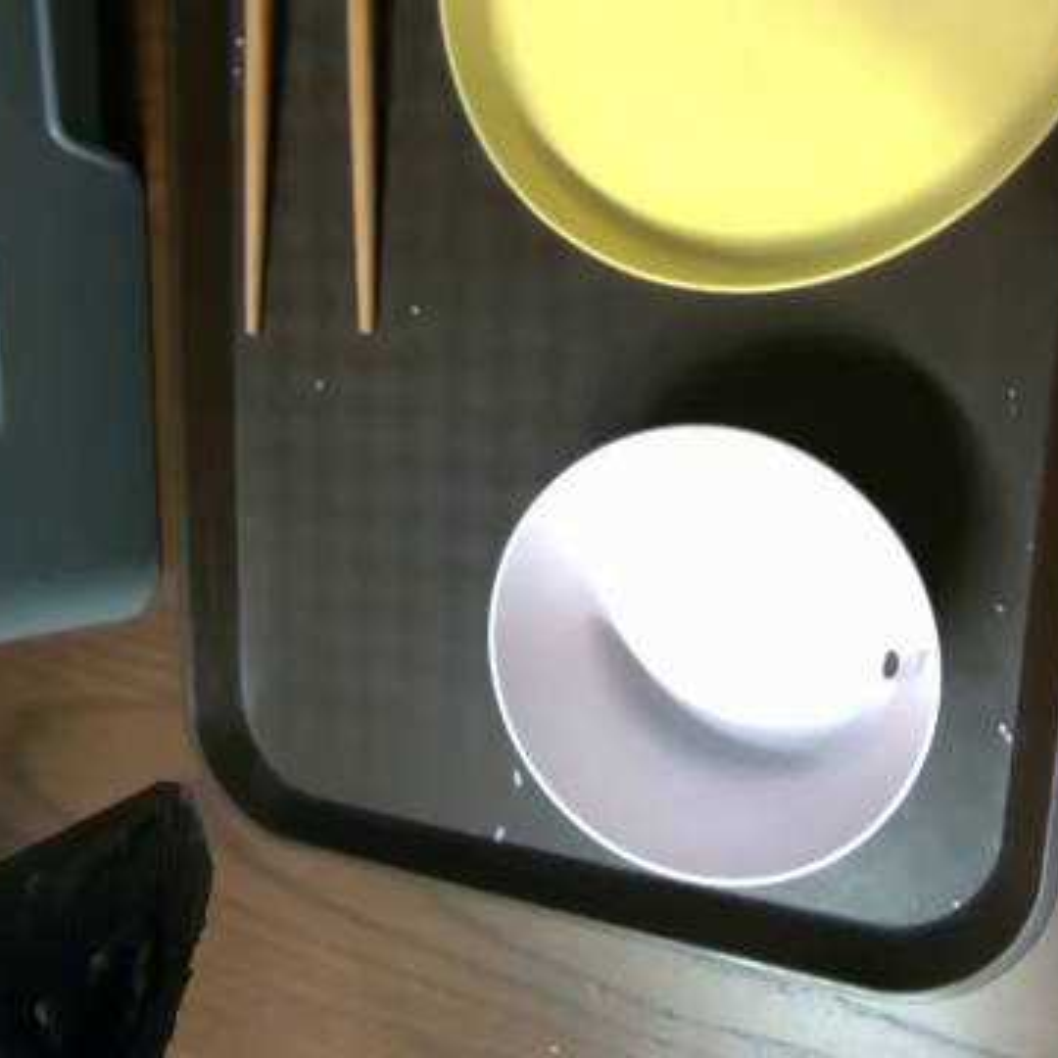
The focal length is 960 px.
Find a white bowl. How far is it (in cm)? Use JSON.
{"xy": [715, 645], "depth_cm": 28.8}
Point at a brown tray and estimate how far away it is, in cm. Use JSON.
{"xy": [374, 451], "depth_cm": 32.3}
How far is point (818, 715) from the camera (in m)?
0.280
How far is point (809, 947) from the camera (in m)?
0.292
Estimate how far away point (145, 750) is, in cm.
38.4
